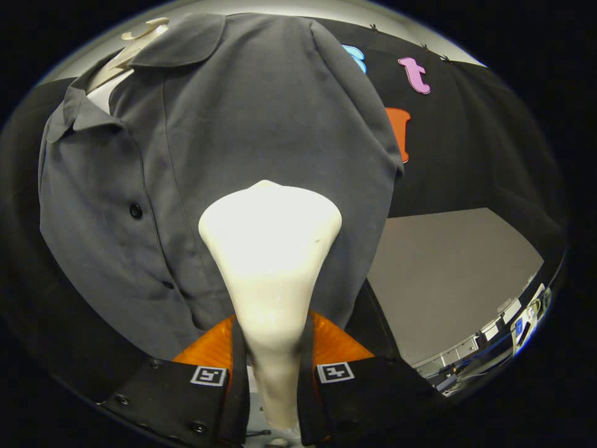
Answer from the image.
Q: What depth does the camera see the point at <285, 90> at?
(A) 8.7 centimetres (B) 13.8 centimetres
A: (B) 13.8 centimetres
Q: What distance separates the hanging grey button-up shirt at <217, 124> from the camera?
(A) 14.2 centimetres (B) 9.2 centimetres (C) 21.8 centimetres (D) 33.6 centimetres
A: (A) 14.2 centimetres
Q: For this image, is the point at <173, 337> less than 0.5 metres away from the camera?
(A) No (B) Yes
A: (B) Yes
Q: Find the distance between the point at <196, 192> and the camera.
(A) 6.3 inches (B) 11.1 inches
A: (A) 6.3 inches
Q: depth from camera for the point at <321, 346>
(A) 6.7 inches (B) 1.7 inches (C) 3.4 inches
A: (C) 3.4 inches
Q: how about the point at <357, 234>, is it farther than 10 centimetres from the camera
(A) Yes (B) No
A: (A) Yes
